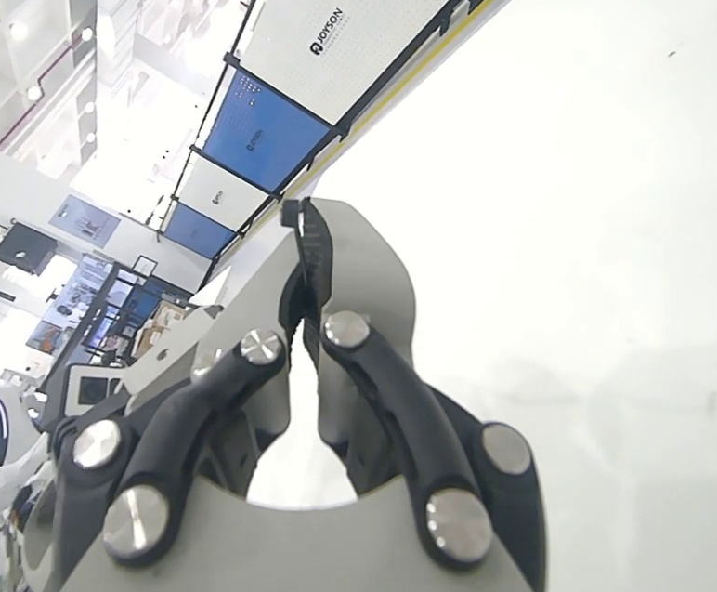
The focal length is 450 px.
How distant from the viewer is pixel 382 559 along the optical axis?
2.64 inches

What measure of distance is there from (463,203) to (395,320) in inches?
9.52

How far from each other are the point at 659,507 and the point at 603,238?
113mm

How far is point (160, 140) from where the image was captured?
5.990 m

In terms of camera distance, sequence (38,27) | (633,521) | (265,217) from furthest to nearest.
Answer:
(38,27), (265,217), (633,521)

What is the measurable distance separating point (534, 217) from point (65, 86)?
764.8 cm

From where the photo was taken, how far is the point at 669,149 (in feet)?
0.661

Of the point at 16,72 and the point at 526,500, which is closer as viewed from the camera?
the point at 526,500

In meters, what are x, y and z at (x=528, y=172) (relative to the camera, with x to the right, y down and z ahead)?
(0.110, -0.082, 0.273)

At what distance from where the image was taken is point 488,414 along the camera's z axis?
0.741 feet

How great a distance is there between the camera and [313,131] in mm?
3152

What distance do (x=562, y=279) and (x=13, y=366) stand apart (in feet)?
20.864

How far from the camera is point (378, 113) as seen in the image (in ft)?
8.565

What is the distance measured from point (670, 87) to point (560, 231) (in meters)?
0.085

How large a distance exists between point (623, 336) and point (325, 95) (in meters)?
3.047

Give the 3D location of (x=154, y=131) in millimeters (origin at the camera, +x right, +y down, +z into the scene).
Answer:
(-3165, -2611, 5967)

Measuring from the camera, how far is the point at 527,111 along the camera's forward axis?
0.301 m

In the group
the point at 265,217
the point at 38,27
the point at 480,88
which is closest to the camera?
the point at 480,88

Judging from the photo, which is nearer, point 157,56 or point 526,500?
point 526,500

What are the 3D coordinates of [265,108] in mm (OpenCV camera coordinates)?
(-697, -1467, 3007)

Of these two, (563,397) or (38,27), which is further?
(38,27)

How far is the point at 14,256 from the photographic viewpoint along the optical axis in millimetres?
4405

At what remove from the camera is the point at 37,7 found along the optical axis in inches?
188.34
